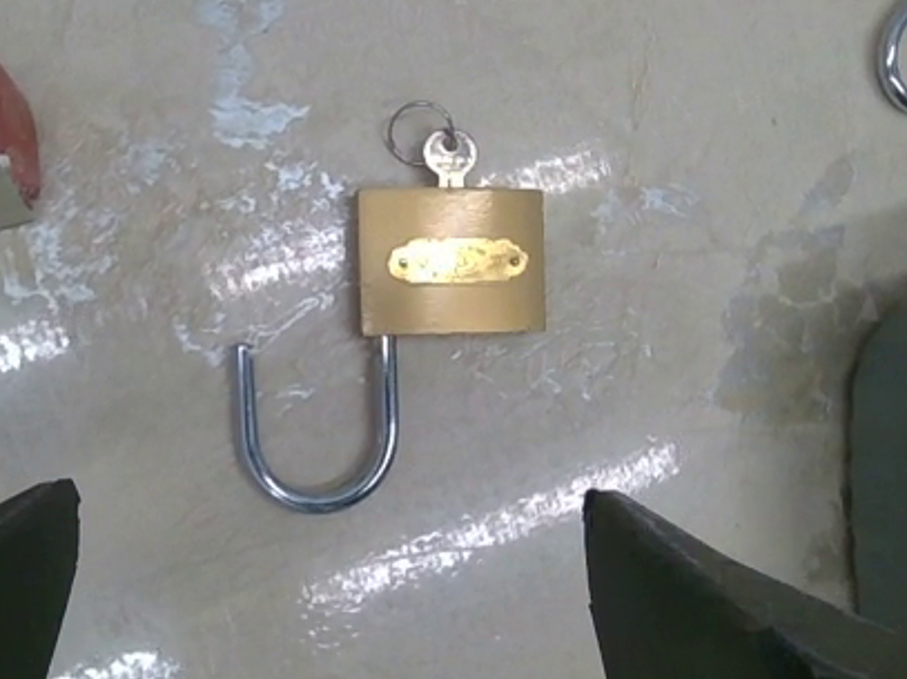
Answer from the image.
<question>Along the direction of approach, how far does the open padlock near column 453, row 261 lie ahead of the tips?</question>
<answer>5.6 inches.</answer>
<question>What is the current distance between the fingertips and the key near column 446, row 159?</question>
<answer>7.2 inches.</answer>
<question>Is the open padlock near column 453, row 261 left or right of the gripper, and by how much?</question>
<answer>1.4 inches right.</answer>
